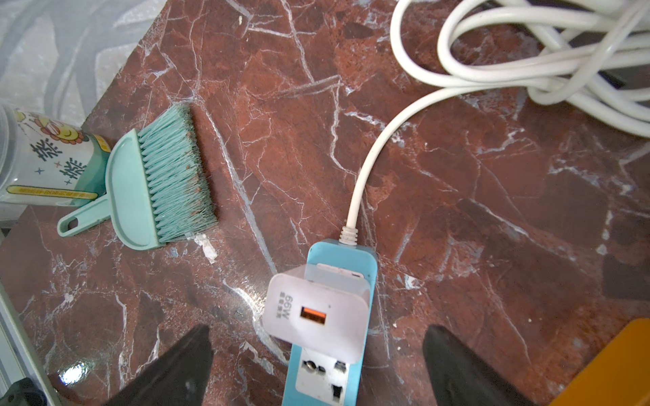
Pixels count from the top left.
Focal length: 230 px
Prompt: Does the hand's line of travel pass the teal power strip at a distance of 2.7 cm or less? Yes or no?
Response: yes

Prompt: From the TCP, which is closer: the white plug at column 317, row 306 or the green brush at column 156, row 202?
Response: white plug

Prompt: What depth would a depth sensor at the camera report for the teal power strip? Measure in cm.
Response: 16.0

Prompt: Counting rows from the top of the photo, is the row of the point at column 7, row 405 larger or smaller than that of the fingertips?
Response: larger

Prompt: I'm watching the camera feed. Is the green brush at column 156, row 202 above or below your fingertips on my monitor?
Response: above

